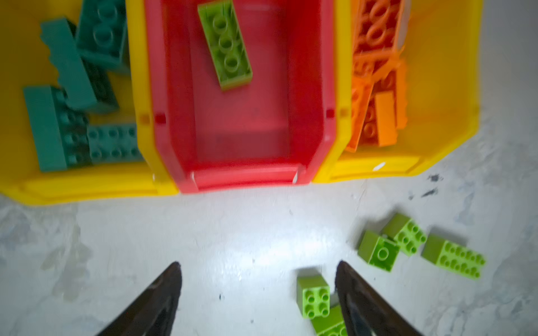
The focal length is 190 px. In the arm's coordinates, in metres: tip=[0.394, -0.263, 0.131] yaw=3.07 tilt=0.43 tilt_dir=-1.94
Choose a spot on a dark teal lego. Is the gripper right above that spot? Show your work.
Dark teal lego: pixel (83, 79)
Spot straight below the gripper: (242, 205)
Offset right in the image ≈ -0.127 m
Offset up in the image ≈ 0.108 m
Image right, in the arm's axes = (cos(yaw), sin(yaw)) = (cos(3.07), sin(3.07)) = (-0.997, 0.072)
Image up, in the arm's axes = (-sin(yaw), cos(yaw)) = (-0.072, -0.997)
Move = offset right × image right + offset up × image up = -0.127 × (-0.997, 0.072) + 0.108 × (-0.072, -0.997) = (0.119, -0.117) m
Goal = tip + move = (0.394, -0.263) + (0.119, -0.117) = (0.513, -0.380) m
Distance to move = √(0.119² + (-0.117)²) = 0.167 m
Lined up (within 0.02 m)? 0.167 ≥ 0.02, so no
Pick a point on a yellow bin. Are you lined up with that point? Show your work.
Yellow bin: pixel (126, 180)
Spot straight below the gripper: (242, 205)
Offset right in the image ≈ -0.095 m
Offset up in the image ≈ 0.034 m
Image right, in the arm's axes = (cos(yaw), sin(yaw)) = (cos(3.07), sin(3.07)) = (-0.997, 0.072)
Image up, in the arm's axes = (-sin(yaw), cos(yaw)) = (-0.072, -0.997)
Move = offset right × image right + offset up × image up = -0.095 × (-0.997, 0.072) + 0.034 × (-0.072, -0.997) = (0.092, -0.041) m
Goal = tip + move = (0.394, -0.263) + (0.092, -0.041) = (0.486, -0.304) m
Distance to move = √(0.092² + (-0.041)²) = 0.101 m
Lined up (within 0.02 m)? 0.101 ≥ 0.02, so no
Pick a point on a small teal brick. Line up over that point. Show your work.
Small teal brick: pixel (111, 139)
Spot straight below the gripper: (242, 205)
Offset right in the image ≈ -0.114 m
Offset up in the image ≈ 0.065 m
Image right, in the arm's axes = (cos(yaw), sin(yaw)) = (cos(3.07), sin(3.07)) = (-0.997, 0.072)
Image up, in the arm's axes = (-sin(yaw), cos(yaw)) = (-0.072, -0.997)
Move = offset right × image right + offset up × image up = -0.114 × (-0.997, 0.072) + 0.065 × (-0.072, -0.997) = (0.109, -0.073) m
Goal = tip + move = (0.394, -0.263) + (0.109, -0.073) = (0.503, -0.336) m
Distance to move = √(0.109² + (-0.073)²) = 0.131 m
Lined up before moving (within 0.02 m)? 0.131 ≥ 0.02, so no
